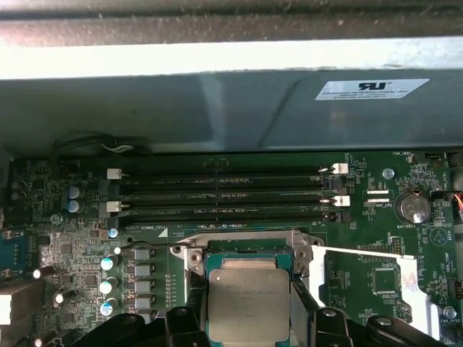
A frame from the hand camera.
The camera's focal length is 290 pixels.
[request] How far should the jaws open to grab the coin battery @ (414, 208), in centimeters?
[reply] Just about 2.2 centimeters.
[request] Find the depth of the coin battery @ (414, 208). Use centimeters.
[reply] Its depth is about 18.9 centimeters.
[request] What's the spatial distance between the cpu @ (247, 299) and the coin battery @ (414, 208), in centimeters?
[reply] It's about 12.8 centimeters.
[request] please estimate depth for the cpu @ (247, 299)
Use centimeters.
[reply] The depth is 14.8 centimeters.
